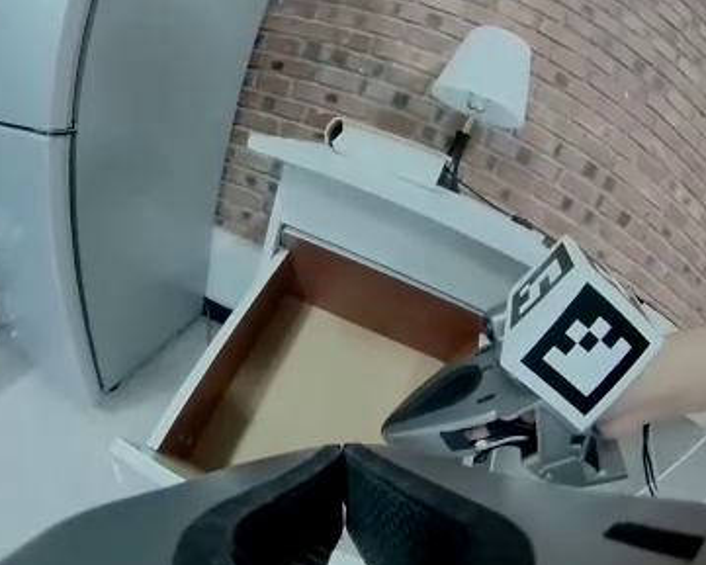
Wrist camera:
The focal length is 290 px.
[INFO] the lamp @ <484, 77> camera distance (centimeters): 51
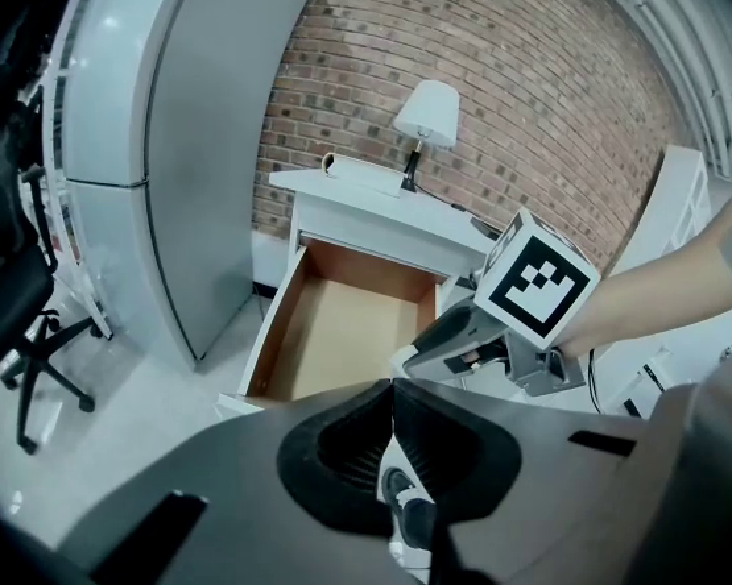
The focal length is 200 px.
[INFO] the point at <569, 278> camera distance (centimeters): 9
